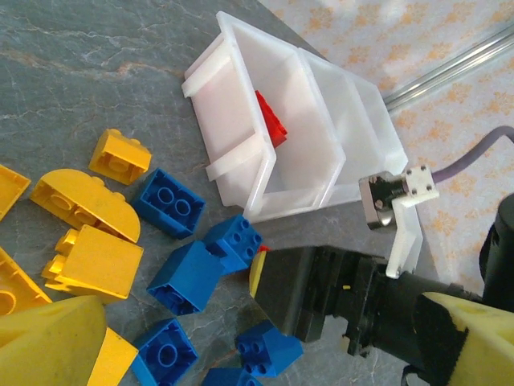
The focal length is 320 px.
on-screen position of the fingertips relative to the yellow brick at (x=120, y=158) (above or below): below
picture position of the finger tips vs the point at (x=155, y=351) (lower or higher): higher
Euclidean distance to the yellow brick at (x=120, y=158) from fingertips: 6.3 inches
